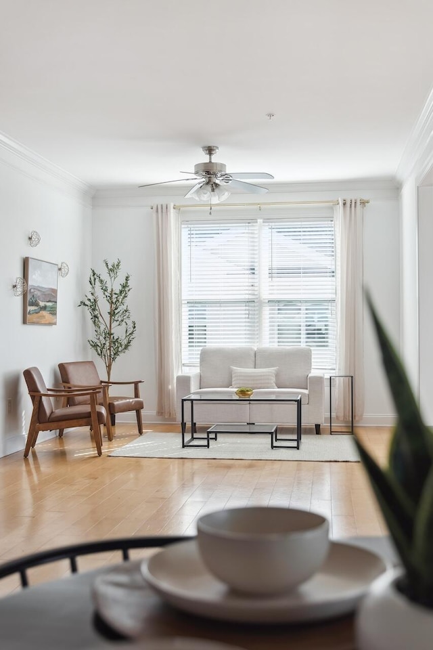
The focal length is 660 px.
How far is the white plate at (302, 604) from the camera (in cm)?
82.0
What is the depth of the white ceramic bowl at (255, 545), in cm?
76.9
